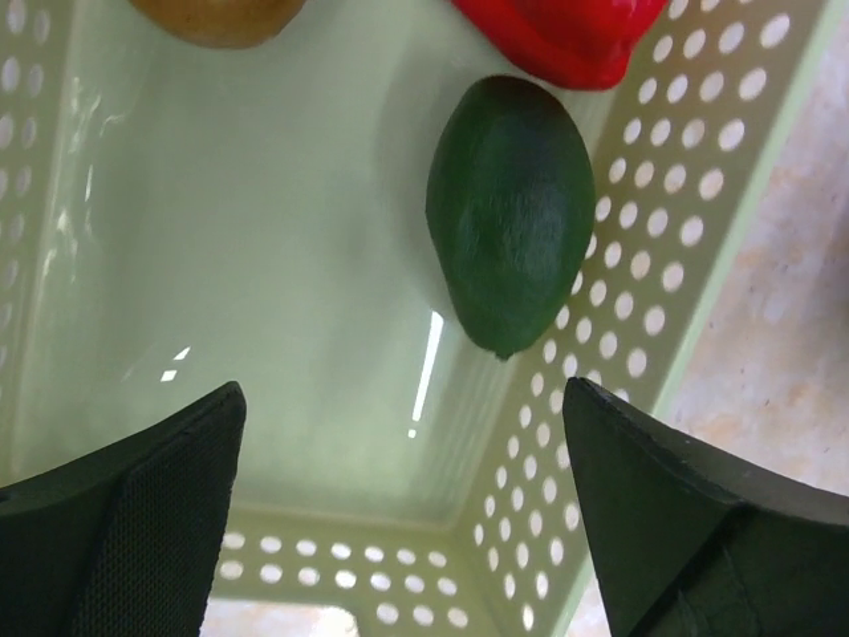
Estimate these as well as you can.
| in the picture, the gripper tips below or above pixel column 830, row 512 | above |
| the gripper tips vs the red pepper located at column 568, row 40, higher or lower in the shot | lower |
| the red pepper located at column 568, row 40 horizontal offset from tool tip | 4.8 centimetres right |
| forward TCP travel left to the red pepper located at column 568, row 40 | 9.0 centimetres |
